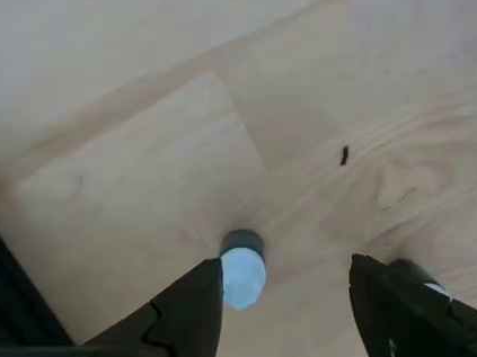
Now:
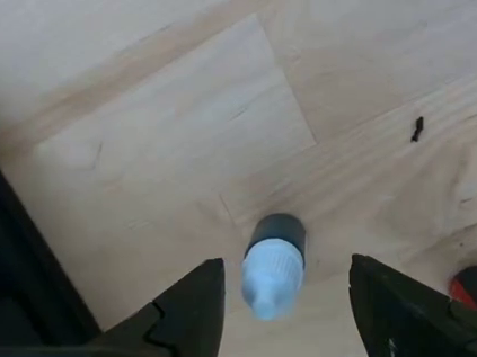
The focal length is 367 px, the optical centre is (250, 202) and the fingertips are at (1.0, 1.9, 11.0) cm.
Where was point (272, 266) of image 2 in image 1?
[239, 270]
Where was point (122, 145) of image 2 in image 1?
[100, 179]
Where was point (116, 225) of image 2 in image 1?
[94, 249]
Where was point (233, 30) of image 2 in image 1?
[197, 82]
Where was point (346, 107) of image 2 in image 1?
[289, 141]
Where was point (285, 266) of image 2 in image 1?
[250, 269]
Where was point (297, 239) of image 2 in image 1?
[258, 247]
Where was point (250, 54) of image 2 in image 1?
[212, 100]
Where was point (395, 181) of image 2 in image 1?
[331, 197]
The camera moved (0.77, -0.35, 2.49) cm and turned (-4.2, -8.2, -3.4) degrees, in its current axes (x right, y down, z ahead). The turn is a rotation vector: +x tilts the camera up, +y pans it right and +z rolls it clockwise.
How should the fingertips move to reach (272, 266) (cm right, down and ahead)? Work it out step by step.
Same point in image 1: (239, 270)
Lens distortion: small
Corrected for the turn = (239, 270) rotated by (4.2, 8.2, 3.4) degrees = (288, 244)
Shift in y = 244 - 266 = -22 px
Pixels from centre = 244 - 202 = 42 px
Depth = (focal length * move down - pixels from centre * move ahead) / shift = (367 * (-0.35) - 42 * 2.49) / (-22) = (-128.45 - 104.58) / (-22) = -233.03 / (-22) = 10.6 cm
Right of the camera = (x - centre x) * depth / focal length = (272 - 250) * 10.6 / 367 = 0.6 cm
Down from the camera = (y - centre y) * depth / focal length = (266 - 202) * 10.6 / 367 = 1.8 cm
Offset = (right, down, depth) - fingertips = (0.6, 1.8, 10.6) - (1.0, 1.9, 11.0) = (-0.4, -0.1, -0.4) cm
Would the fingertips close on that exact spot? yes
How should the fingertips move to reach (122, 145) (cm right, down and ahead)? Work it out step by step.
Same point in image 1: (100, 179)
Lens distortion: small
Corrected for the turn = (100, 179) rotated by (4.2, 8.2, 3.4) degrees = (160, 146)
Shift in x = 160 - 122 = 38 px
Pixels from centre = 160 - 250 = -90 px
Depth = (focal length * move right - pixels from centre * move ahead) / shift = (367 * 0.77 - (-90) * 2.49) / 38 = (282.59 - (-224.1)) / 38 = 506.69 / 38 = 13.3 cm
Right of the camera = (x - centre x) * depth / focal length = (122 - 250) * 13.3 / 367 = -4.6 cm
Down from the camera = (y - centre y) * depth / focal length = (145 - 202) * 13.3 / 367 = -2.1 cm
Offset = (right, down, depth) - fingertips = (-4.6, -2.1, 13.3) - (1.0, 1.9, 11.0) = (-5.6, -4.0, 2.3) cm
Would the fingertips close on that exact spot? no
